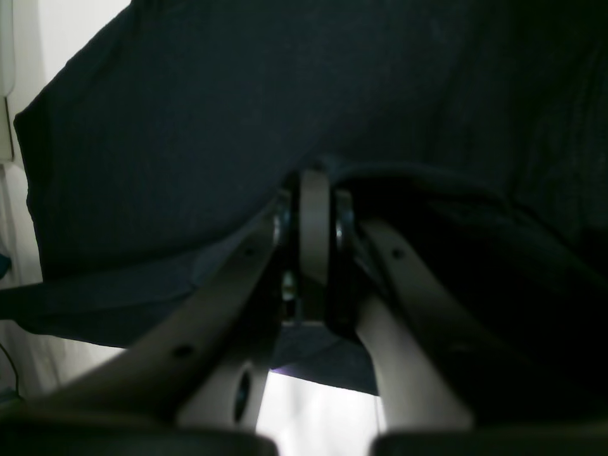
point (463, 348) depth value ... 5.6 cm.
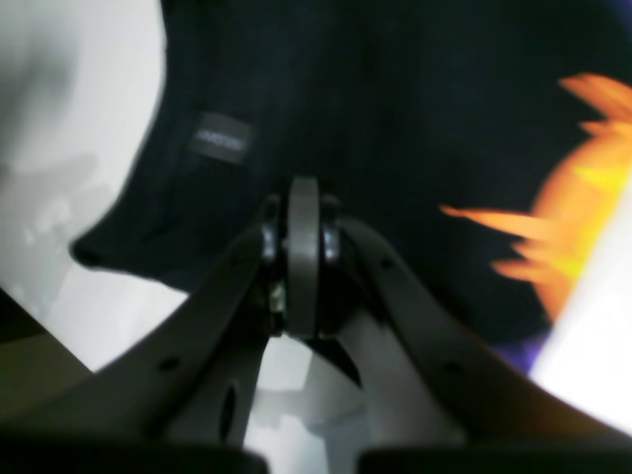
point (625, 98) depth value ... 14.8 cm.
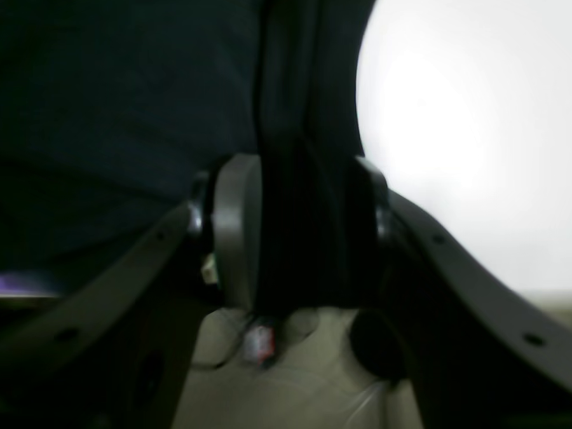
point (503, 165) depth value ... 16.7 cm.
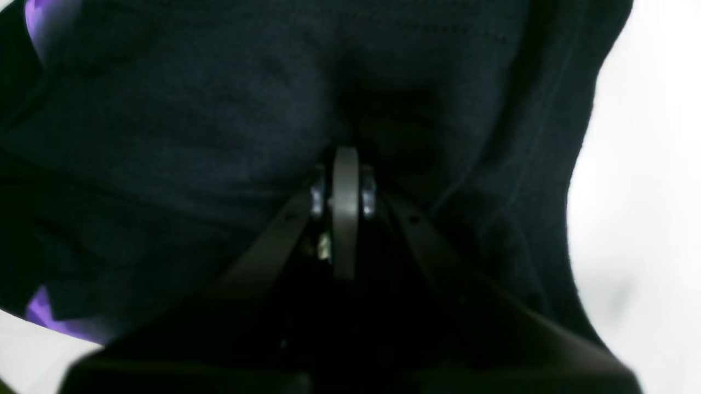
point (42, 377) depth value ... 18.1 cm.
